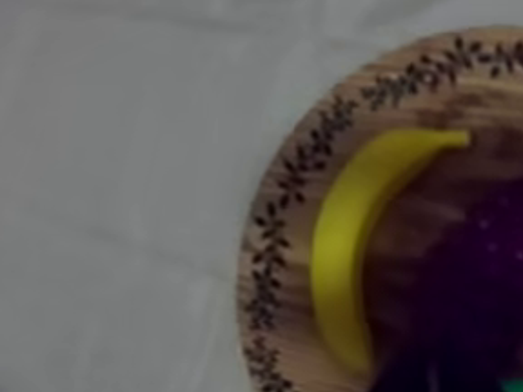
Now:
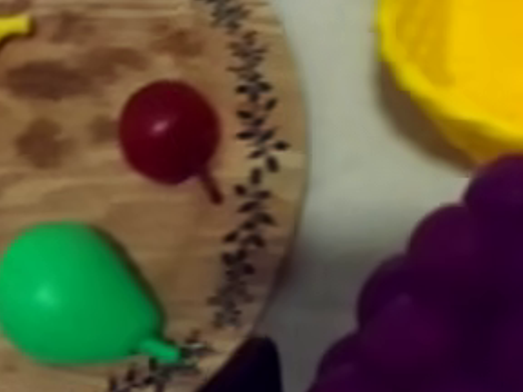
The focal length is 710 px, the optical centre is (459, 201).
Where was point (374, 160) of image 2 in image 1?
out of view
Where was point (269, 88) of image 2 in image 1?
out of view
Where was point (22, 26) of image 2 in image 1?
[463, 141]
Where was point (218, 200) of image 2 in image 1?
out of view
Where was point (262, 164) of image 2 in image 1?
out of view
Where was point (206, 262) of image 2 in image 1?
out of view
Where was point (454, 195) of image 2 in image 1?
out of view
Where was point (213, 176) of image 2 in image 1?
out of view
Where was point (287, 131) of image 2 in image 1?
out of view
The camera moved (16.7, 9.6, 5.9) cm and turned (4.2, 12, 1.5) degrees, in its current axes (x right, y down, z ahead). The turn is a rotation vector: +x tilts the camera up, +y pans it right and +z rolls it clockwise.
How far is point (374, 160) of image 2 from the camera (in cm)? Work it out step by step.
Match in image 1: out of view, so can't triangulate
Depth by eye ≈ 34.4 cm
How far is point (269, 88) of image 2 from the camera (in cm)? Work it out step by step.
Match in image 1: out of view, so can't triangulate
Depth by eye ≈ 33.8 cm
